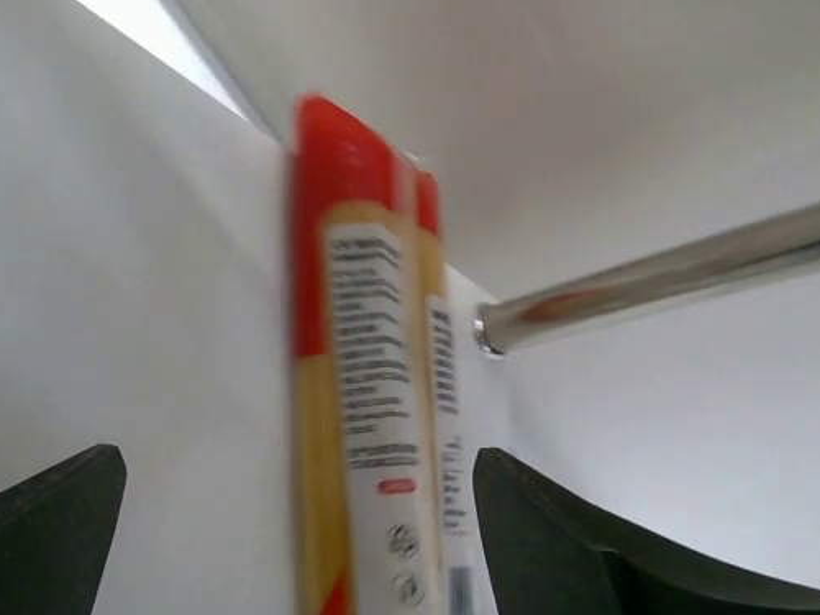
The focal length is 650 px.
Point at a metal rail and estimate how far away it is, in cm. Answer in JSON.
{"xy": [768, 250], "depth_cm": 24.2}
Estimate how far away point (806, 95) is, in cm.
26.6
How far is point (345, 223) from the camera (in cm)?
24.6
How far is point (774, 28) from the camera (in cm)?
25.4
